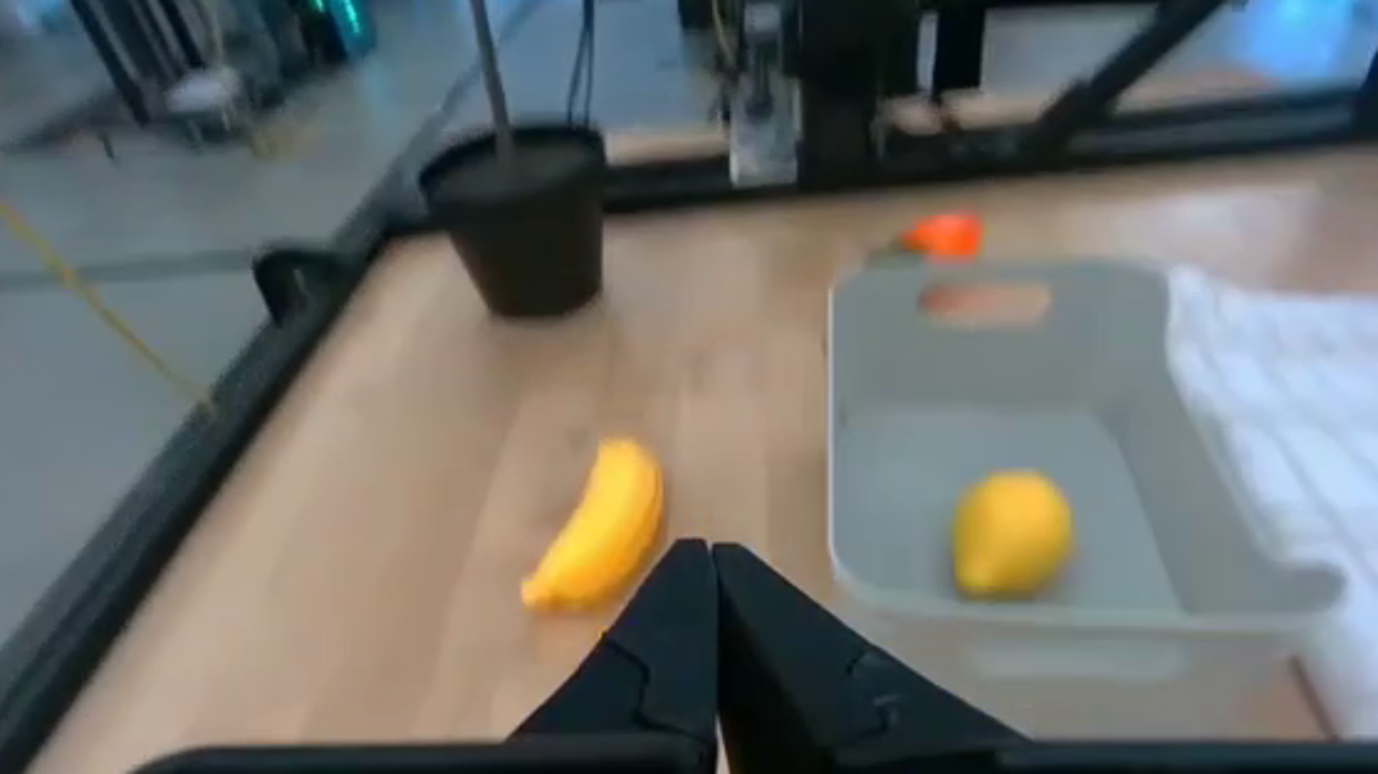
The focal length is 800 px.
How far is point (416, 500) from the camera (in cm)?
41.3
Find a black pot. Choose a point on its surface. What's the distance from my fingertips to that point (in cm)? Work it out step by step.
Where the fingertips would meet: at (718, 585), depth ~ 11.0 cm
Black pot: at (520, 216), depth ~ 47.1 cm
Ahead = object depth - fingertip depth = 47.1 - 11.0 = 36.1 cm
Right of the fingertips ~ -8.3 cm
Down from the fingertips ~ -15.4 cm
Distance = sqrt(ahead**2 + right**2 + down**2) = sqrt(36.1**2 + (-8.3)**2 + (-15.4)**2) = 40.1 cm
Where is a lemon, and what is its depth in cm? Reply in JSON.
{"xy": [1015, 515], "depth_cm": 29.7}
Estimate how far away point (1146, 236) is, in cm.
49.6
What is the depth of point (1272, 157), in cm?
54.7
